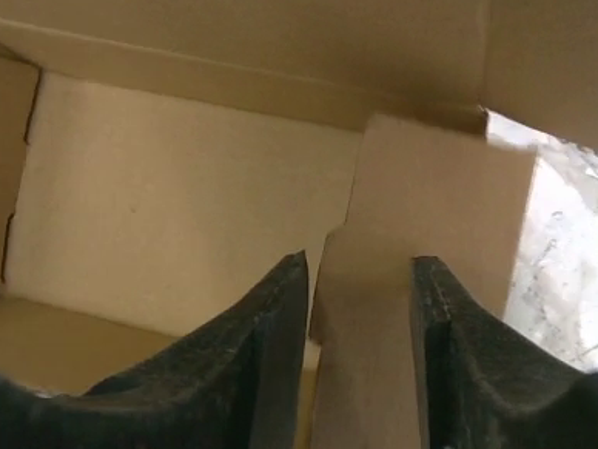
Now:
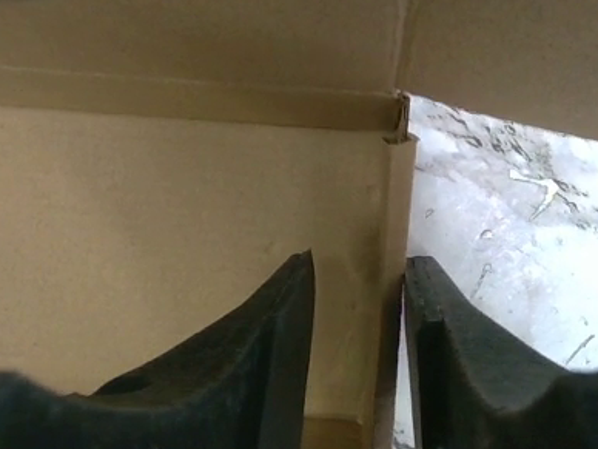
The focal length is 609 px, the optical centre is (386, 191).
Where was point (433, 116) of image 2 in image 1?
hidden
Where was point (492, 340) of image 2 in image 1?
on the gripper
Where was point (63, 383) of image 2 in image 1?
[194, 260]
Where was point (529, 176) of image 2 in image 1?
out of view
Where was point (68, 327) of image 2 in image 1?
[210, 216]
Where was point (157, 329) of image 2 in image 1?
[278, 233]
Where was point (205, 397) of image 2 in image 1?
on the gripper
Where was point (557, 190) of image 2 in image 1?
out of view
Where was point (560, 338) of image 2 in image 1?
out of view
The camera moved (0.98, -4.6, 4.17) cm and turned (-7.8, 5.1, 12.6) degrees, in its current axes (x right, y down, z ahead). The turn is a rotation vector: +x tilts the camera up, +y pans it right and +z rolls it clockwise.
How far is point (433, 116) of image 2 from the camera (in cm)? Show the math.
Match in image 1: hidden, so can't triangulate
Estimated depth ~ 17.9 cm
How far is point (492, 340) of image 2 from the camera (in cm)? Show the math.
Match in image 1: it moves with the camera, so can't triangulate
Estimated depth ~ 9.1 cm
